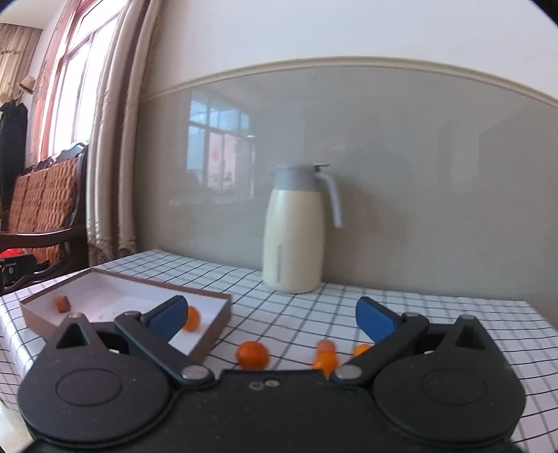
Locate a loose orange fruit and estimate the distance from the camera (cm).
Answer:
(252, 355), 29.3 cm

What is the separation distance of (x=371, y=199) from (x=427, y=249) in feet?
0.597

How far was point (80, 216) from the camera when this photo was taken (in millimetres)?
808

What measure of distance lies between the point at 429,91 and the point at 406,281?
0.469 metres

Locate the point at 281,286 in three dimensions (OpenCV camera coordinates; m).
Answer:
(0.017, 0.105, 0.549)

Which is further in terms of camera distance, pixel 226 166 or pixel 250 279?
pixel 226 166

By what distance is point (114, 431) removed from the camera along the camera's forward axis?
0.105ft

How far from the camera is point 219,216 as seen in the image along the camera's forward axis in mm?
731

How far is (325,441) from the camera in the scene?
0.121 ft

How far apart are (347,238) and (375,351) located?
1.836ft

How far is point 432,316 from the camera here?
1.426ft

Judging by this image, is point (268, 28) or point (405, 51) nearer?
point (405, 51)

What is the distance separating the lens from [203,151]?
72.3 cm

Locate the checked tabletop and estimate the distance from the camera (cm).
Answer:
[435,309], 46.0 cm

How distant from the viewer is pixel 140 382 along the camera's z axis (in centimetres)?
4.9

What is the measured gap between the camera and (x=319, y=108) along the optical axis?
58.2 cm

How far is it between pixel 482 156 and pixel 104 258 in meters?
1.156

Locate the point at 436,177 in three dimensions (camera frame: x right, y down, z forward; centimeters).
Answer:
(37.6, -13.8, 50.4)

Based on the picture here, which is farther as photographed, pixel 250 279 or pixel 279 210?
pixel 250 279
